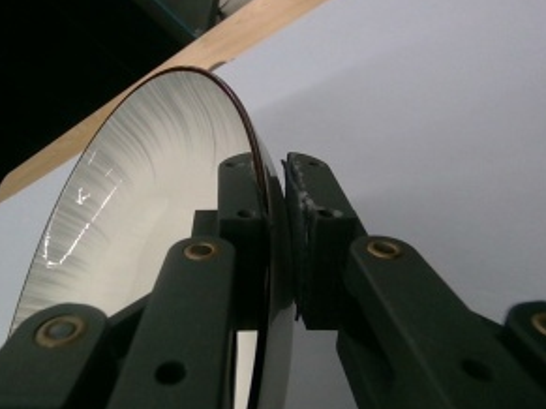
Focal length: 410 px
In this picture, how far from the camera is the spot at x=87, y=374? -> ~50 mm
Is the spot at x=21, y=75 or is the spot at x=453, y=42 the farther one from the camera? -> the spot at x=21, y=75
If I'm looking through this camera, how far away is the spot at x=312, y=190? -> ~93 mm
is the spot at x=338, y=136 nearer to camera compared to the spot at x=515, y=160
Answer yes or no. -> no
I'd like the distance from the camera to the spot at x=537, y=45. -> ~166 mm
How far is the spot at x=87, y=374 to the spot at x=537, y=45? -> ~191 mm
